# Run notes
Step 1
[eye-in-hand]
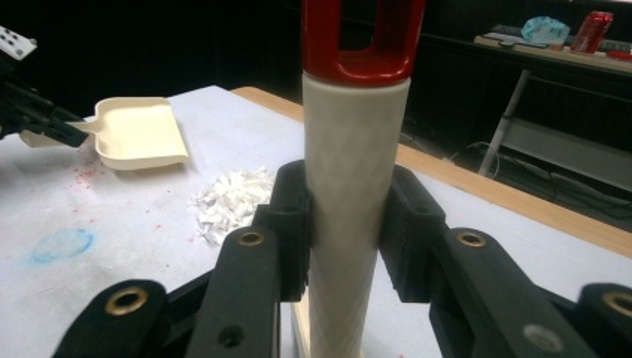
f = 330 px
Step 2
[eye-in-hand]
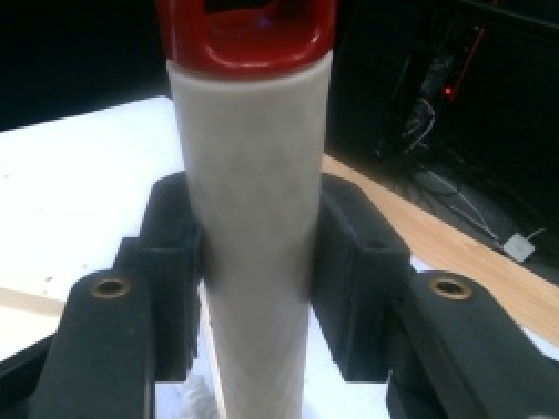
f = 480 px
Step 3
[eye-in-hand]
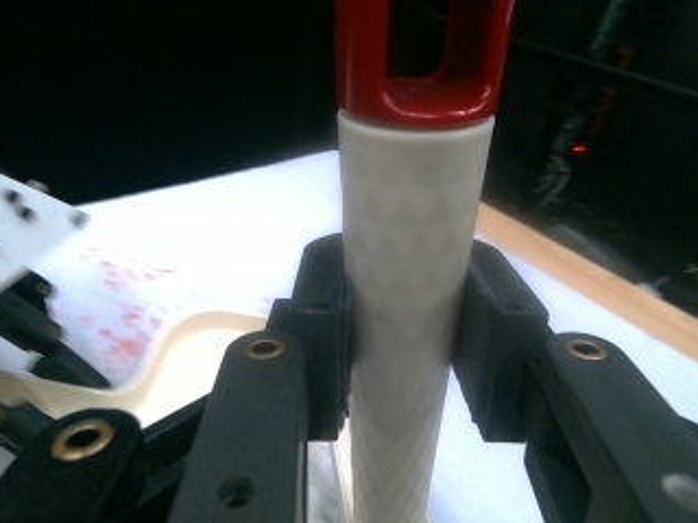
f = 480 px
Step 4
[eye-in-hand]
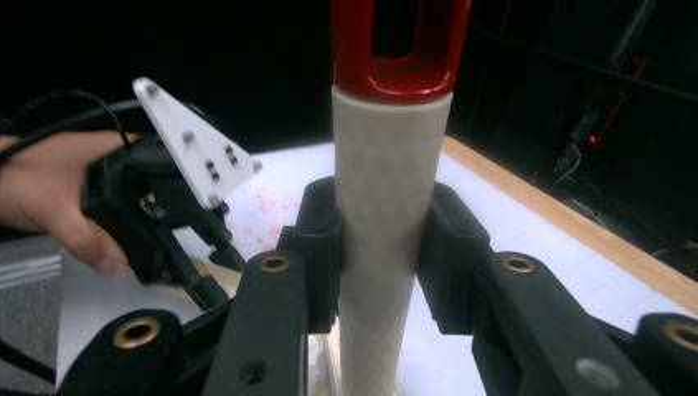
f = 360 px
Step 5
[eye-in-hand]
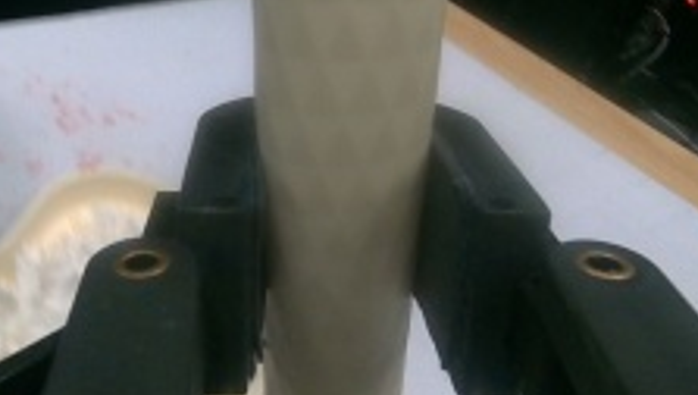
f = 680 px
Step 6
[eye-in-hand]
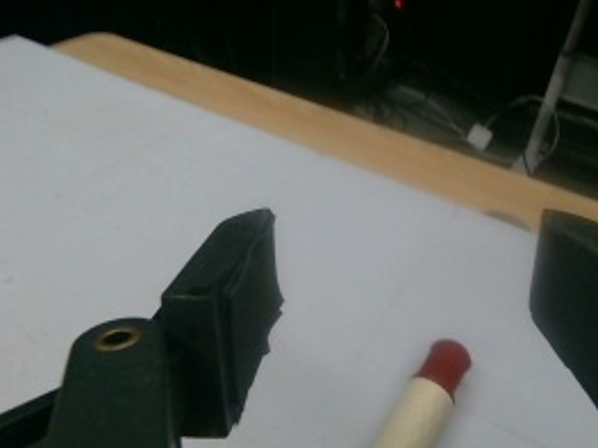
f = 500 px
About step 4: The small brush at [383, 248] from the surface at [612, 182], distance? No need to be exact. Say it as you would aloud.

One hundred ninety-eight centimetres

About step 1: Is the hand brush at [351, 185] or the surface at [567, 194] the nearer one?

The hand brush at [351, 185]

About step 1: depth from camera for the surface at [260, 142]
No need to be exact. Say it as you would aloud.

Fifty-two centimetres

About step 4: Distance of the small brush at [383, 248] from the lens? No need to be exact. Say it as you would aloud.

Nine centimetres

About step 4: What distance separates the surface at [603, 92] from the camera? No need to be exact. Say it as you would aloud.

One hundred fifty-seven centimetres

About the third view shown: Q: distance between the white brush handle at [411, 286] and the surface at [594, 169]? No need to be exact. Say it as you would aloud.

One hundred ninety-six centimetres

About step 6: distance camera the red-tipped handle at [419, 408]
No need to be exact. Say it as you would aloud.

Twenty-one centimetres

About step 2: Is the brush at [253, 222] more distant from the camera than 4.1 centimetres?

Yes

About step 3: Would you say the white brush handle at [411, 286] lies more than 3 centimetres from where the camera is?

Yes

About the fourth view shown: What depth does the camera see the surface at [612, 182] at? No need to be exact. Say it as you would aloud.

One hundred sixty-five centimetres

